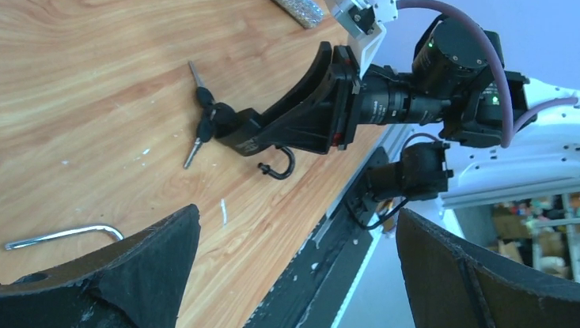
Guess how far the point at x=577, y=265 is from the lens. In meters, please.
3.795 m or so.
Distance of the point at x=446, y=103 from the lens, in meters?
Its depth is about 0.349 m.
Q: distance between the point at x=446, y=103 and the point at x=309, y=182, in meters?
0.228 m or so.
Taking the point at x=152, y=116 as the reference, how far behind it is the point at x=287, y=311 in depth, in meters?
0.070 m behind.
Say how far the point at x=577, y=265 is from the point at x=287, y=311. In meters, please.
Just about 4.844 m.
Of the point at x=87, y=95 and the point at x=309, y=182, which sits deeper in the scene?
The point at x=309, y=182 is deeper.
